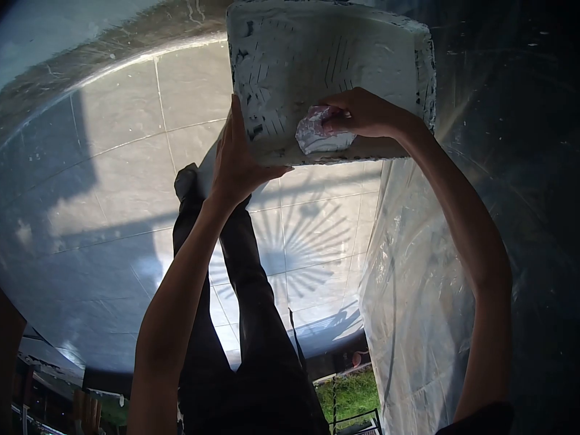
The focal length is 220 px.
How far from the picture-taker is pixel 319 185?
3.174 ft

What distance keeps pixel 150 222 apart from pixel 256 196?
1.607ft

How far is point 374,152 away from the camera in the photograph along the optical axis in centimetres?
36.1

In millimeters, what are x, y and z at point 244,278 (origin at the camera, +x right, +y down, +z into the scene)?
(-129, 171, 604)

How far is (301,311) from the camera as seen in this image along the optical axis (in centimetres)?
144.8

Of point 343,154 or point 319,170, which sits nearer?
point 343,154

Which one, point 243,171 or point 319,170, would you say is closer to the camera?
point 243,171

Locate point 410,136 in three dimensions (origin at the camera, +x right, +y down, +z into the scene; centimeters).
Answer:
(14.8, -9.8, 23.0)

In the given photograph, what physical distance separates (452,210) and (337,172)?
2.496 ft

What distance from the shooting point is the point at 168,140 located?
2.292 ft

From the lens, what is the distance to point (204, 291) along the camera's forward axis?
57.1 cm

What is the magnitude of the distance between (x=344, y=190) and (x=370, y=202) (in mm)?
198

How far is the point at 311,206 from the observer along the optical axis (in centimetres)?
101.3

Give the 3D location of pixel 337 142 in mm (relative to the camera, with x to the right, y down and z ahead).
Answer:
(77, -123, 343)

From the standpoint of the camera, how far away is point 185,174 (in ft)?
2.54

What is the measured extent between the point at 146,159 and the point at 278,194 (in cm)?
56.2

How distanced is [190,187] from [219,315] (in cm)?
88.7

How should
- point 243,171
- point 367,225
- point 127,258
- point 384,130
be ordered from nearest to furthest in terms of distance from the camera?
point 384,130
point 243,171
point 127,258
point 367,225

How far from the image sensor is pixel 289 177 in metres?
0.91

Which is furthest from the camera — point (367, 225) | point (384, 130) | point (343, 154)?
point (367, 225)

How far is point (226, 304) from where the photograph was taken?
47.63 inches

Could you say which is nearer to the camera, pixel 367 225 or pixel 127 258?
pixel 127 258

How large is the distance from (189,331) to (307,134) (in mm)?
323
